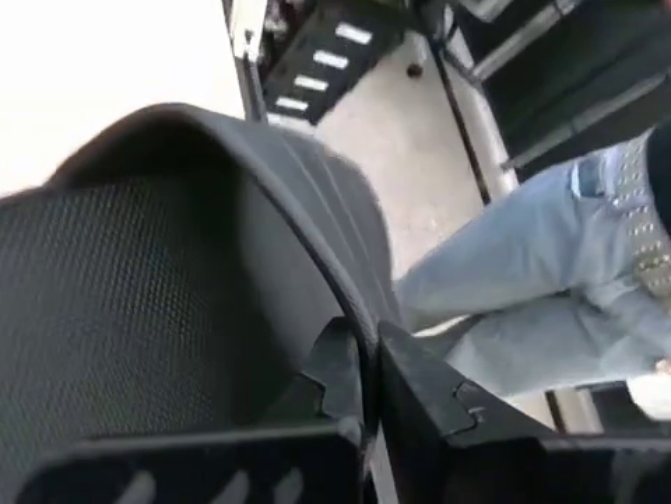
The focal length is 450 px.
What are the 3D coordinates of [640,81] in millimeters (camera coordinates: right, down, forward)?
(1277, -710, 1903)

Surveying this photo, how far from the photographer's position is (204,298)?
15.1 cm

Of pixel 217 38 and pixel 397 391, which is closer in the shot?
pixel 397 391

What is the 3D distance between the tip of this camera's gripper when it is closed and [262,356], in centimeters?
5.8

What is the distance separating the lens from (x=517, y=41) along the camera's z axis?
7.861 feet

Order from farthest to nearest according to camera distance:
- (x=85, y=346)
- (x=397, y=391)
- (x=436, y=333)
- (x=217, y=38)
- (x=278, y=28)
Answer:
(x=436, y=333), (x=278, y=28), (x=217, y=38), (x=85, y=346), (x=397, y=391)

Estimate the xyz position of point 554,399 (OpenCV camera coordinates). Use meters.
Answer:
(0.929, 0.628, 1.919)

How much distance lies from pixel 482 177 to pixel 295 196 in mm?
2387

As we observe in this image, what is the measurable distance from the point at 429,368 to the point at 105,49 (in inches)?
12.83

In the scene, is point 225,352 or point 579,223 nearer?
point 225,352

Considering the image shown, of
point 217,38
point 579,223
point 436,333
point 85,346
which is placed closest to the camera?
point 85,346

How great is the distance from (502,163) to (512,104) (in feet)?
1.028

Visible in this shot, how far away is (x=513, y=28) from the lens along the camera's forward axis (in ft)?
7.954

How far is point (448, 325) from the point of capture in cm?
108.1

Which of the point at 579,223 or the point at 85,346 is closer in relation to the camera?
the point at 85,346

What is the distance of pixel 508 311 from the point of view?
0.880 meters

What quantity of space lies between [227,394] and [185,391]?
0.013m

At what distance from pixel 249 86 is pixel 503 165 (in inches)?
91.95

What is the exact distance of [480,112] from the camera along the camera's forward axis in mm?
2566

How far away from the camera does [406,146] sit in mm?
2013

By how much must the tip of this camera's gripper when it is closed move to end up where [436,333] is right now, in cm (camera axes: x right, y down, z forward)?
(23.3, 17.5, 97.2)

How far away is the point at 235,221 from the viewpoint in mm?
154

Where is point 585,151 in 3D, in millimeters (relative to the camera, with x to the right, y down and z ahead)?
(1155, -463, 2107)

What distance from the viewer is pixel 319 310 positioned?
0.515ft

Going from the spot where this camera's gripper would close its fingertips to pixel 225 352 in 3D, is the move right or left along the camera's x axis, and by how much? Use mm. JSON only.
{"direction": "left", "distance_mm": 45}

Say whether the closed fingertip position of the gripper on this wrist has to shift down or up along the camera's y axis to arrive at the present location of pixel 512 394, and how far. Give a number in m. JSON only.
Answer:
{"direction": "down", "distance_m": 0.265}

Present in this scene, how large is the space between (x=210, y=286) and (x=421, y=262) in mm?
923
